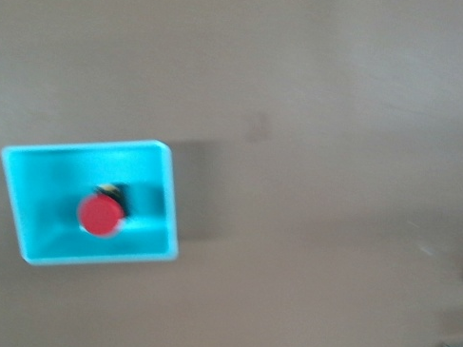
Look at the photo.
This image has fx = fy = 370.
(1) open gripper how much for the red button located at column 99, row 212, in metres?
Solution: approximately 0.039 metres
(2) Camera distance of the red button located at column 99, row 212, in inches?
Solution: approximately 13.1 inches
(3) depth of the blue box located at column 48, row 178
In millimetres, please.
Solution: approximately 388 millimetres
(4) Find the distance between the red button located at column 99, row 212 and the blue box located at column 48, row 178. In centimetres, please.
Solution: approximately 9.8 centimetres
